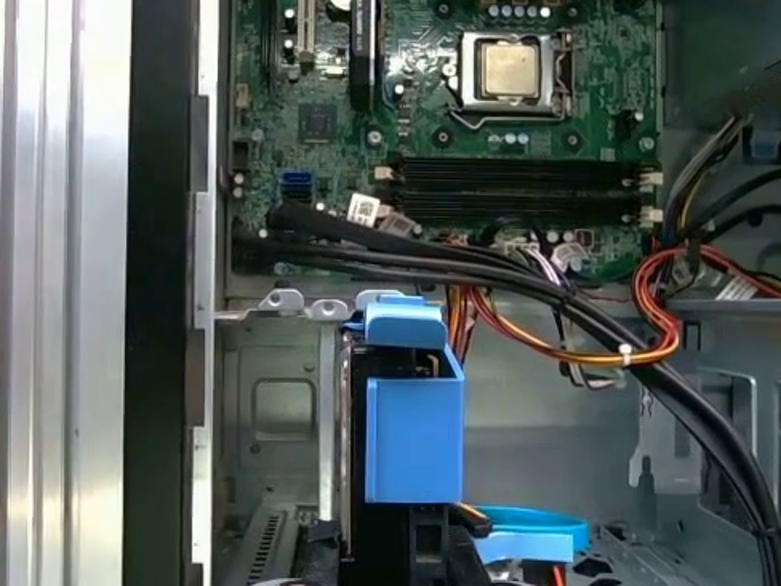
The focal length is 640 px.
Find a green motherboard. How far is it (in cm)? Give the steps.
Position in the image: (445, 61)
Edge pixels: (234, 90), (658, 90)
Size in pixels = 658 - 234 = 424 px
Real size ≈ 24.4 cm
Distance from the camera = focal length · real size / size in pixels = 640 · 24.4 / 424 = 36.8 cm
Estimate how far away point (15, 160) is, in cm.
37.2
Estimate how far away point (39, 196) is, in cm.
37.2
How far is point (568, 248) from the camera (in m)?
0.347
